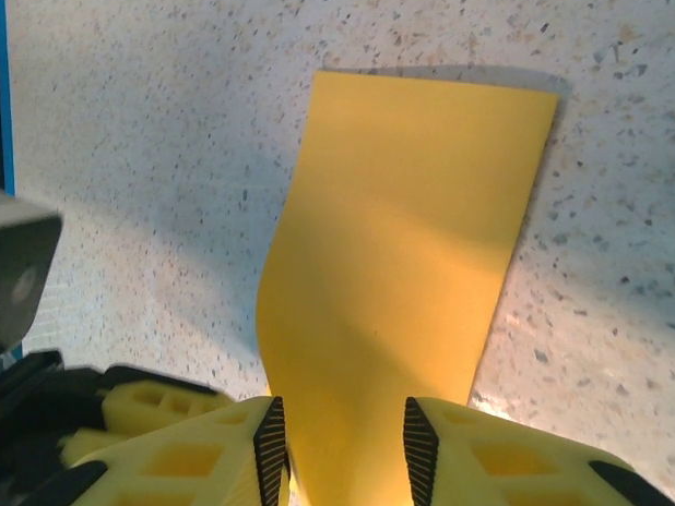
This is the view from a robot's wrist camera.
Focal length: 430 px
What's nearer the camera in this picture, the spot at (537, 255) or the spot at (82, 192)?
That would be the spot at (537, 255).
how far apart the spot at (82, 192) and the spot at (593, 172)
I need it in inches. A rough figure will do.
Estimated: 14 inches.
Let me know the depth of the spot at (158, 22). I need it in inches. A rough figure will do.
It's 10 inches away.
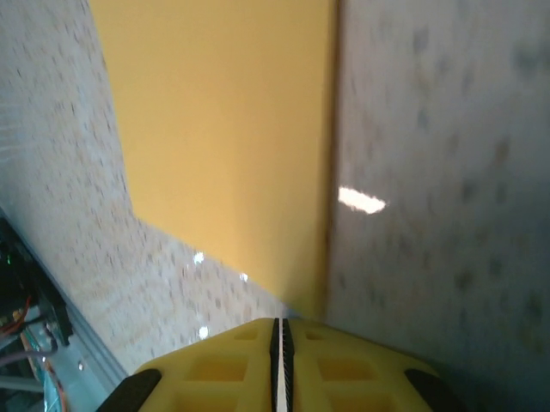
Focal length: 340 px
What's nearer the camera in this picture, the spot at (50, 299) or the spot at (396, 336)?
That would be the spot at (396, 336).
how far apart the spot at (64, 191) and the spot at (162, 139)
I need it in inches. A rough figure will do.
Estimated: 5 inches.
Let me know the depth of the spot at (145, 255). I need it in inches. A rough figure will do.
It's 6 inches away.
